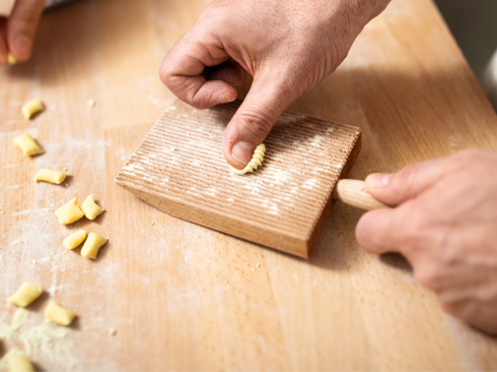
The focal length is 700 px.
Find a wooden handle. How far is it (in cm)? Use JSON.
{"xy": [356, 195], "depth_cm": 39.5}
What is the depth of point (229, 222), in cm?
40.4
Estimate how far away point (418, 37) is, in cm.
51.5
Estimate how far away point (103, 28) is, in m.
0.558
